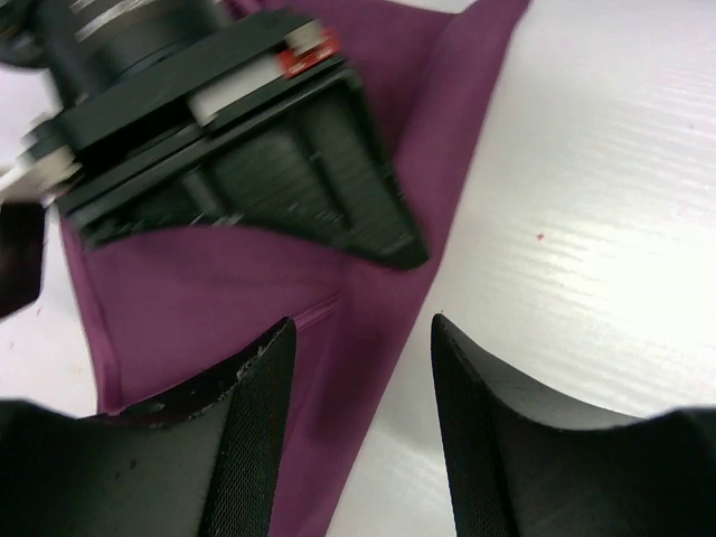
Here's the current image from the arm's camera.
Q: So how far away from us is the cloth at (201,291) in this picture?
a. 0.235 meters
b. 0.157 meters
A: a
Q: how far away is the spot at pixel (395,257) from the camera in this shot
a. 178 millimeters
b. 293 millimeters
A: a
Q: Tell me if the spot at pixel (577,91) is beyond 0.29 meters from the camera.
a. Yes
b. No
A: b
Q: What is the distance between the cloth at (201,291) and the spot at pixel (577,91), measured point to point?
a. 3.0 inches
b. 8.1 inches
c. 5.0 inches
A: b
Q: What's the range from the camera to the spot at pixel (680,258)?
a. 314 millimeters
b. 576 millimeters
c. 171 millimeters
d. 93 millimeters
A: c
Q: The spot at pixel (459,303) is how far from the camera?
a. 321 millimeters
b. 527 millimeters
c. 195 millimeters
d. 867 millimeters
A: c
